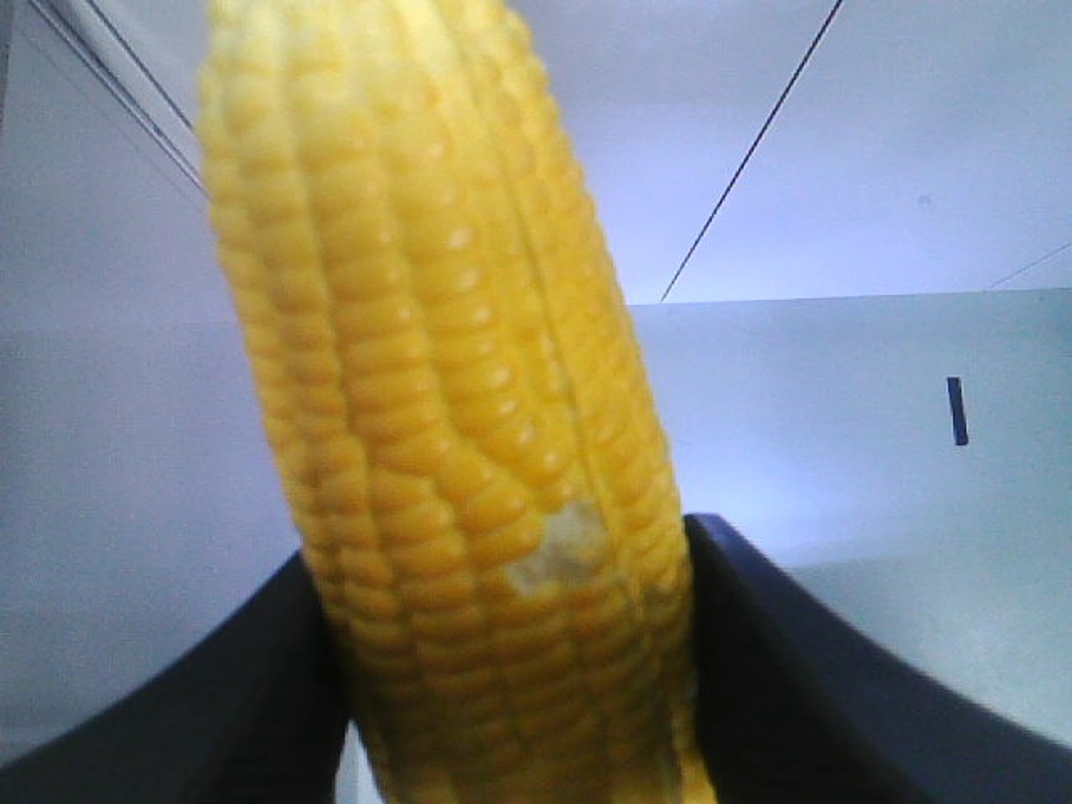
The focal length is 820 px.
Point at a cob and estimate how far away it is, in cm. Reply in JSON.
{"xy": [463, 431], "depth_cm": 8.4}
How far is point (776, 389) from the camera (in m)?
1.118
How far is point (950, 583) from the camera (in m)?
1.142
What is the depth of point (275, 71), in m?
0.081
